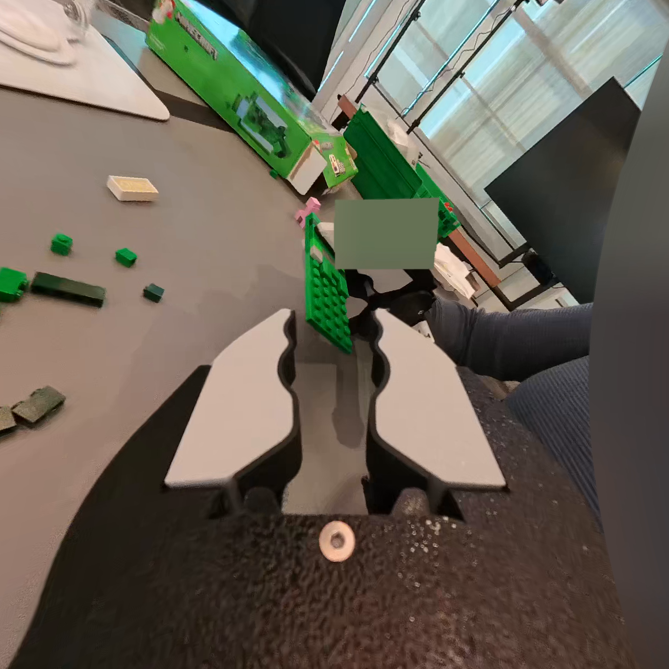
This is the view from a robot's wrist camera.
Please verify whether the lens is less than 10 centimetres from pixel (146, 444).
yes

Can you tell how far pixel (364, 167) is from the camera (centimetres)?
72.9

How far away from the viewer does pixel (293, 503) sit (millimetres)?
199

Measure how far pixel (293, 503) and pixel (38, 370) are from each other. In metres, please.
0.162

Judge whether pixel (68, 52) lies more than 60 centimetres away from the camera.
no

